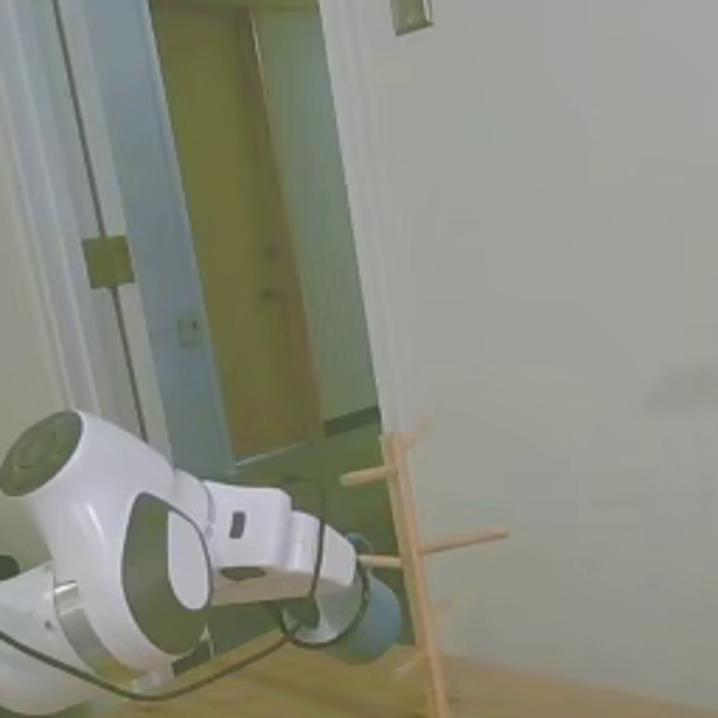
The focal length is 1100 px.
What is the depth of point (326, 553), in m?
0.834
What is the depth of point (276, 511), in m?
0.807
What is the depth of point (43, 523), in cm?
69.2
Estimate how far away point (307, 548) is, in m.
0.821
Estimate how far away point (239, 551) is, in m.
0.798
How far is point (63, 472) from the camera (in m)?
0.689
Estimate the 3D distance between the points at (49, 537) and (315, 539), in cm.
20.3
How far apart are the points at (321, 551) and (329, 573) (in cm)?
1.9
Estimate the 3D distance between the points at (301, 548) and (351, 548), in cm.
5.6
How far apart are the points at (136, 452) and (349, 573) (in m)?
0.198
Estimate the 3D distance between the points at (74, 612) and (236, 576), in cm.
14.7
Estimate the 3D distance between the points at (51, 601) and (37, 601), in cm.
1.2
